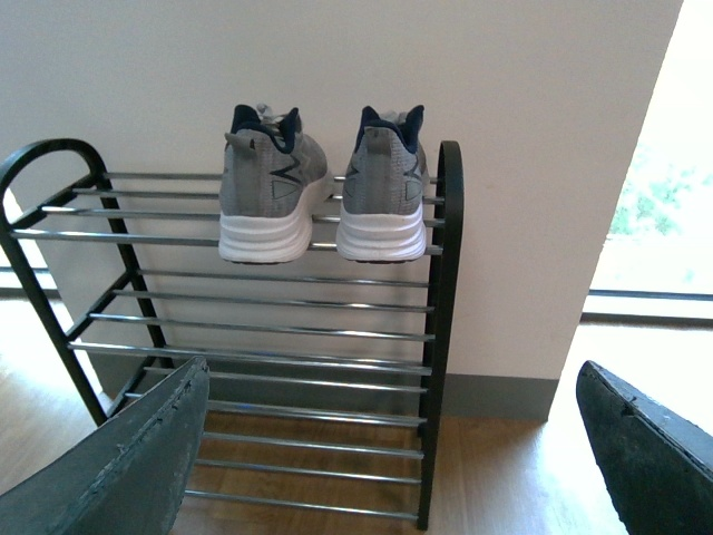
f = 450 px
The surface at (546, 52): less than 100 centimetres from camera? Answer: yes
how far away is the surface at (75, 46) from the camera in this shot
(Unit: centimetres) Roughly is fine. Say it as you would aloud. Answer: fifty-four centimetres
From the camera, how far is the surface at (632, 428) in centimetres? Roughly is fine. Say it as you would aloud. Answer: eight centimetres
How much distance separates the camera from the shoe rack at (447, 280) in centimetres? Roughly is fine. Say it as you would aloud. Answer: forty-four centimetres
